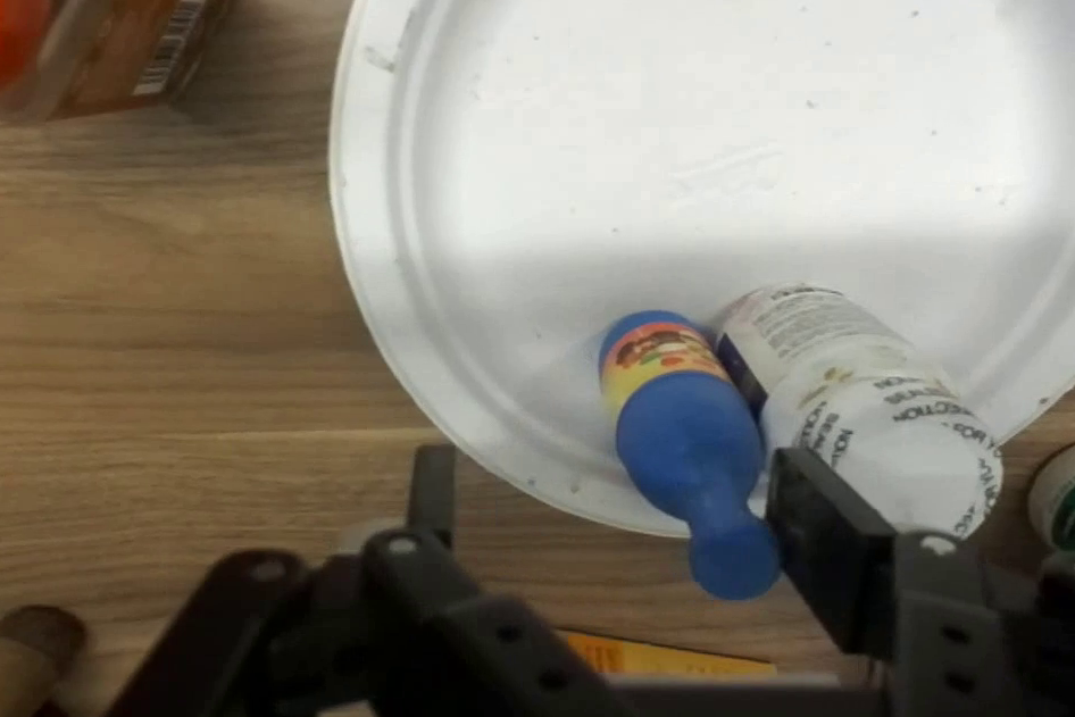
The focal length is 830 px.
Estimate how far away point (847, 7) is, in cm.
21.6
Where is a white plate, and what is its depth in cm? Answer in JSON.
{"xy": [658, 135], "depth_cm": 23.1}
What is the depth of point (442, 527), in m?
0.131
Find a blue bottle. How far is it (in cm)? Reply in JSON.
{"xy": [689, 439], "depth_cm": 18.2}
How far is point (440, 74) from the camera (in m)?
0.222
